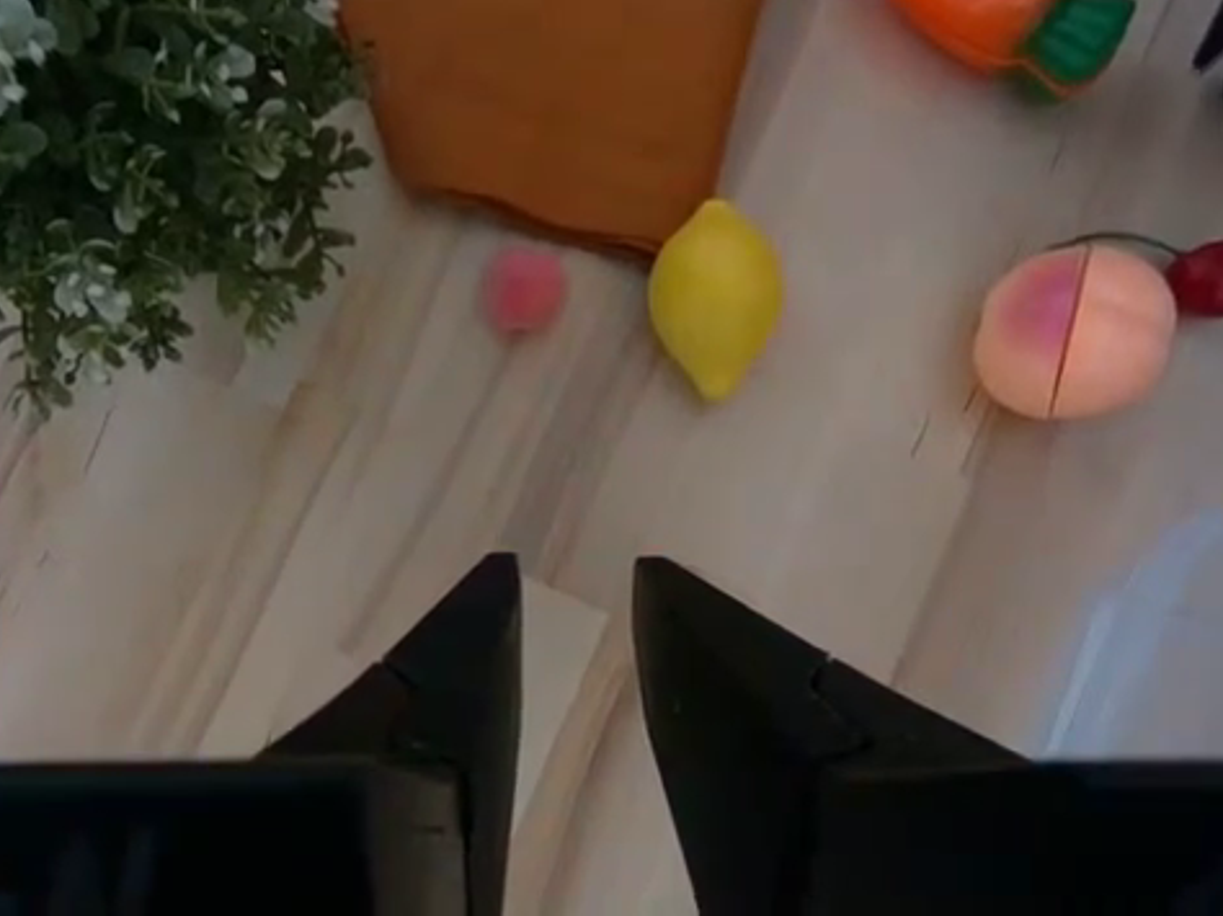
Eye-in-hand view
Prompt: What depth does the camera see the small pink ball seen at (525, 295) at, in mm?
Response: 288 mm

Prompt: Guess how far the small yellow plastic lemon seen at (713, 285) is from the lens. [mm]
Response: 261 mm

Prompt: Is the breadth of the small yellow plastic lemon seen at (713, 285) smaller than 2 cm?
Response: no

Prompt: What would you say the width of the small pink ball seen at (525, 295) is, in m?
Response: 0.027 m

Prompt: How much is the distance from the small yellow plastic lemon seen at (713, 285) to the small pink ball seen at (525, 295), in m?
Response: 0.064 m

